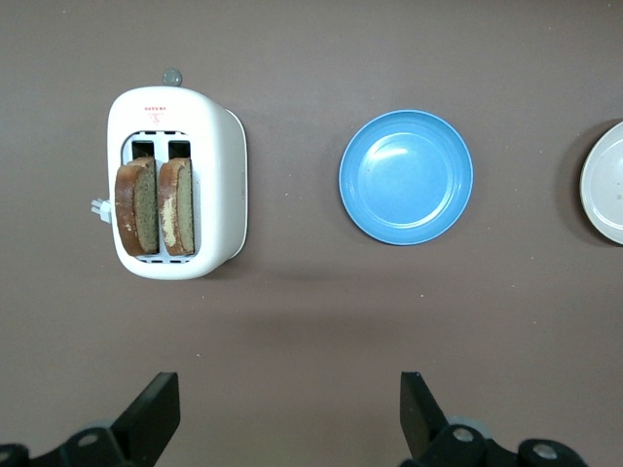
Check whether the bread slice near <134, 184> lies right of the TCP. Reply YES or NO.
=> NO
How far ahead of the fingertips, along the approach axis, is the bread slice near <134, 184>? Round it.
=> 22 cm
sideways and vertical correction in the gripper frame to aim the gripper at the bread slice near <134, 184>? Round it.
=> left: 17 cm, up: 10 cm
